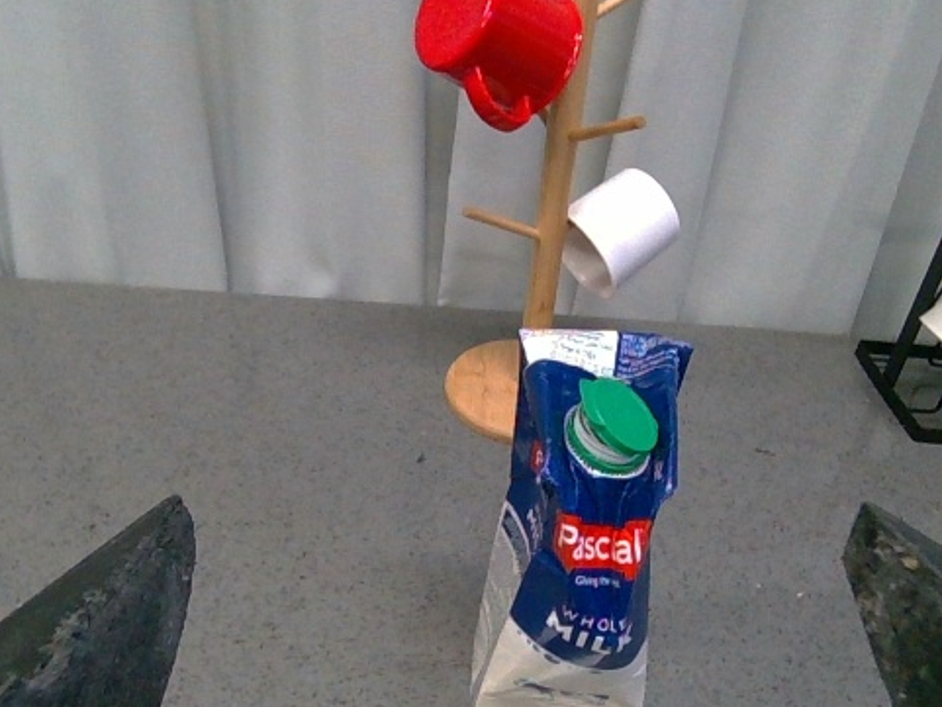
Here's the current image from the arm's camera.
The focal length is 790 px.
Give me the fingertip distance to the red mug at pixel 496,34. 36.9 cm.
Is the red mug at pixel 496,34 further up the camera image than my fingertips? Yes.
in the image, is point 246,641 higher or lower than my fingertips Lower.
